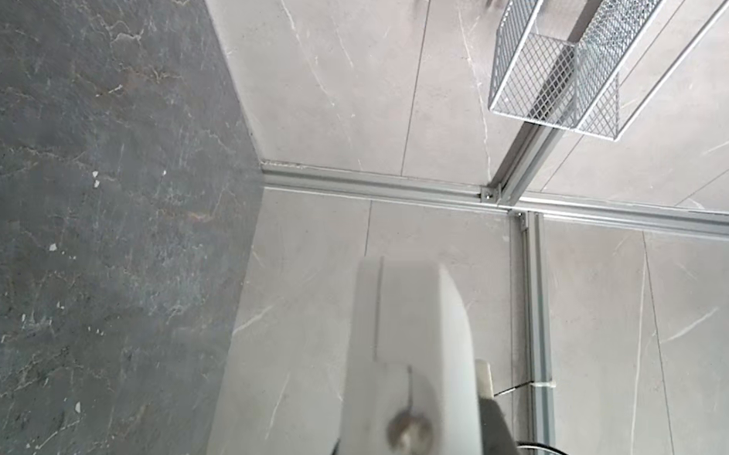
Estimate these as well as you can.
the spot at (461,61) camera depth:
24 in
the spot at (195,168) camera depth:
22 in
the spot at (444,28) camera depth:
22 in
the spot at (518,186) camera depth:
32 in
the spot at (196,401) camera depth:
27 in
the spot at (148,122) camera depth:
17 in
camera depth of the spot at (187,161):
21 in
